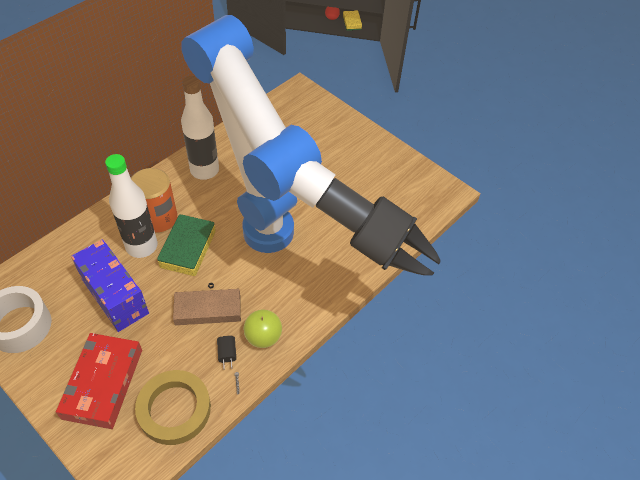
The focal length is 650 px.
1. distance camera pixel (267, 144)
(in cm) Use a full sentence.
Pixel (267, 144) has a depth from the camera of 87.6 cm.
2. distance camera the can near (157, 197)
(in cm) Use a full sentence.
The can near (157, 197) has a depth from the camera of 116.9 cm.
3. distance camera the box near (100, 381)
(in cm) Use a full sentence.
The box near (100, 381) has a depth from the camera of 103.2 cm.
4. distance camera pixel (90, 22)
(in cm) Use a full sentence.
Pixel (90, 22) has a depth from the camera of 142.3 cm.
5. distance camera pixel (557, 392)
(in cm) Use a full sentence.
Pixel (557, 392) has a depth from the camera of 197.9 cm.
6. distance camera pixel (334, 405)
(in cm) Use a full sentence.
Pixel (334, 405) has a depth from the camera of 192.7 cm.
